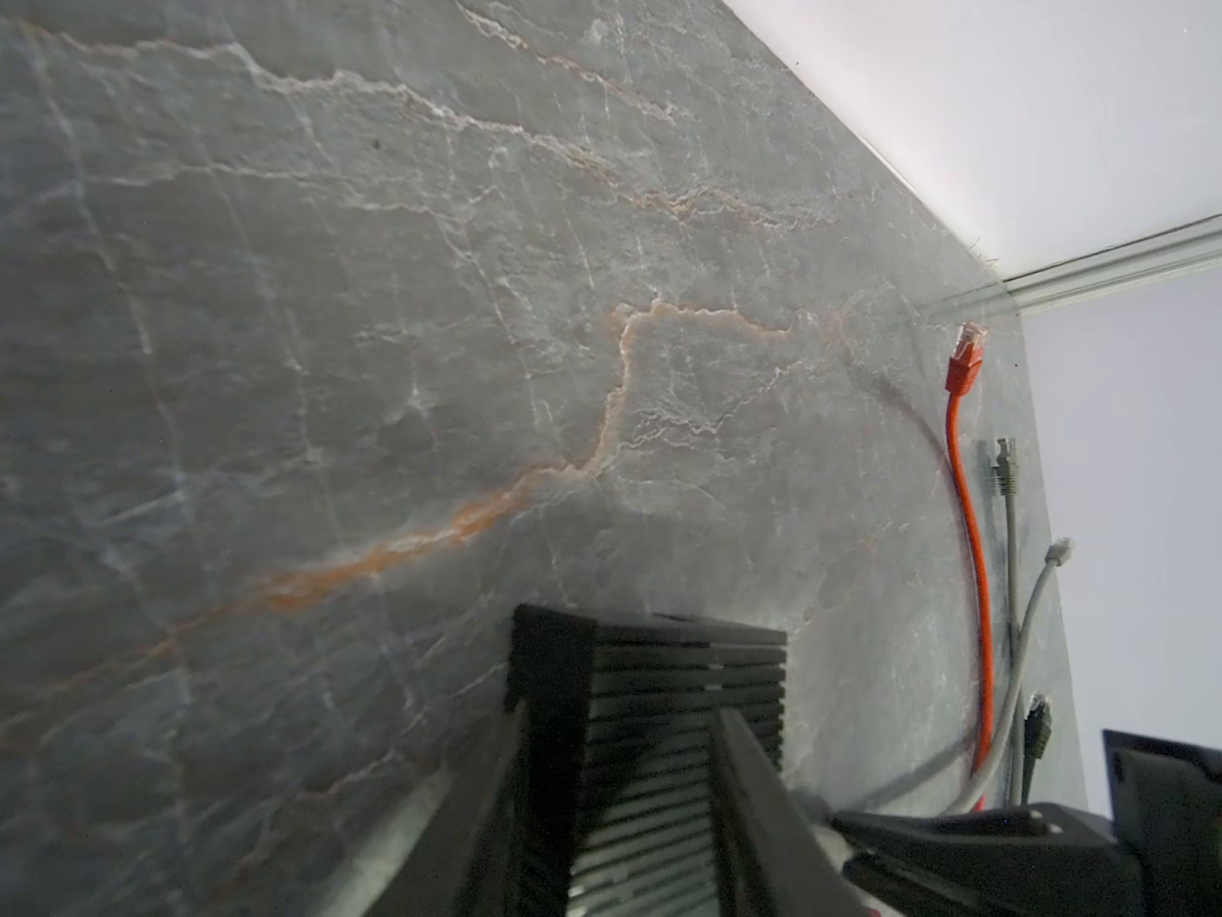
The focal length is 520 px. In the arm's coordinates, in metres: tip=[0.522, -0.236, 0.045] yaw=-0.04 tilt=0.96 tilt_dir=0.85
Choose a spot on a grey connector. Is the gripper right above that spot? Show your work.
Grey connector: pixel (1004, 466)
Where the gripper would land: (604, 750)
Gap right in the image ~ 0.419 m
Gap up in the image ~ 0.105 m
Image right, in the arm's axes = (cos(yaw), sin(yaw)) = (cos(-0.04), sin(-0.04)) = (0.999, -0.040)
Image up, in the arm's axes = (-sin(yaw), cos(yaw)) = (0.040, 0.999)
Move = gap right * image right + gap up * image up = 0.419 * (0.999, -0.040) + 0.105 * (0.040, 0.999) = (0.423, 0.088) m
New position = tip + move = (0.522, -0.236) + (0.423, 0.088) = (0.945, -0.148) m
Length of the move = sqrt(0.423**2 + 0.088**2) = 0.432 m
Lined up (within 0.02 m)? 0.432 >= 0.02, so no
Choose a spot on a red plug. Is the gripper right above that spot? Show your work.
Red plug: pixel (963, 371)
Where the gripper would land: (604, 750)
Gap right in the image ~ 0.264 m
Gap up in the image ~ 0.134 m
Image right, in the arm's axes = (cos(yaw), sin(yaw)) = (cos(-0.04), sin(-0.04)) = (0.999, -0.040)
Image up, in the arm's axes = (-sin(yaw), cos(yaw)) = (0.040, 0.999)
Move = gap right * image right + gap up * image up = 0.264 * (0.999, -0.040) + 0.134 * (0.040, 0.999) = (0.269, 0.123) m
New position = tip + move = (0.522, -0.236) + (0.269, 0.123) = (0.791, -0.113) m
Length of the move = sqrt(0.269**2 + 0.123**2) = 0.296 m
Lined up (within 0.02 m)? 0.296 >= 0.02, so no
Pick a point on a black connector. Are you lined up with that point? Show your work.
Black connector: pixel (1039, 714)
Where the gripper would land: (604, 750)
Gap right in the image ~ 0.417 m
Gap up in the image ~ -0.061 m, ignoring height (the point only appears above the landing spot because of the viewpoint)
Image right, in the arm's axes = (cos(yaw), sin(yaw)) = (cos(-0.04), sin(-0.04)) = (0.999, -0.040)
Image up, in the arm's axes = (-sin(yaw), cos(yaw)) = (0.040, 0.999)
Move = gap right * image right + gap up * image up = 0.417 * (0.999, -0.040) + (-0.061) * (0.040, 0.999) = (0.414, -0.078) m
New position = tip + move = (0.522, -0.236) + (0.414, -0.078) = (0.936, -0.314) m
Length of the move = sqrt(0.414**2 + (-0.078)**2) = 0.421 m
Lined up (within 0.02 m)? 0.421 >= 0.02, so no
